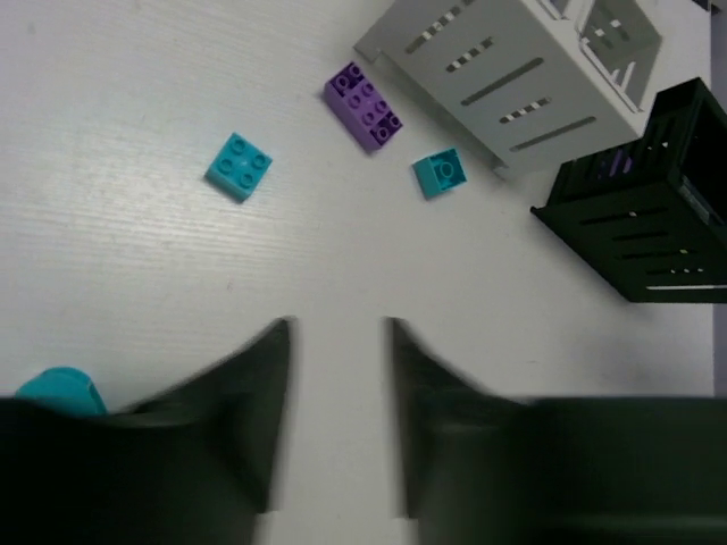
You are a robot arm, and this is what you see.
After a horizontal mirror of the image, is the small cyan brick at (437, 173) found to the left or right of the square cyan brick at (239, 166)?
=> Left
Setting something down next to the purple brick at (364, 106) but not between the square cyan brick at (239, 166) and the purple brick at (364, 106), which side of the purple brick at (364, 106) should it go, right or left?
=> Right
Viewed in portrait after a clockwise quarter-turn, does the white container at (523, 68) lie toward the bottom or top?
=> Bottom
